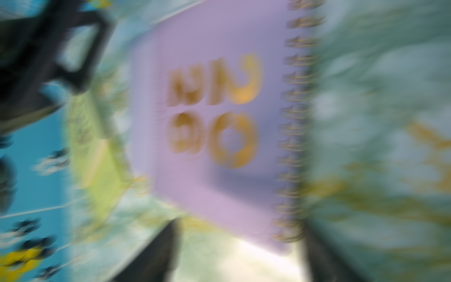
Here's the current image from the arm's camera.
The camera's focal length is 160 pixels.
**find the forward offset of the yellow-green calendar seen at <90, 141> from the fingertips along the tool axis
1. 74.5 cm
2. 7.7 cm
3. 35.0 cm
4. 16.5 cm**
4

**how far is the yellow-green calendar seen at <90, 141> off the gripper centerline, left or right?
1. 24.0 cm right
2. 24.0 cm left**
2

